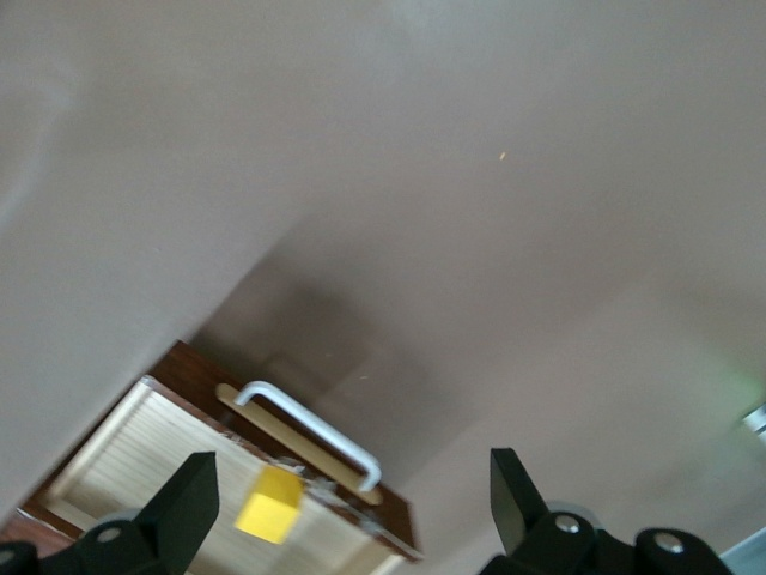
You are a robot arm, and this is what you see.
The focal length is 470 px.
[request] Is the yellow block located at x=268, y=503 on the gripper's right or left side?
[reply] left
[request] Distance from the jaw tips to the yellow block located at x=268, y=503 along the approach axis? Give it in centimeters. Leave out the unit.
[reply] 27.1
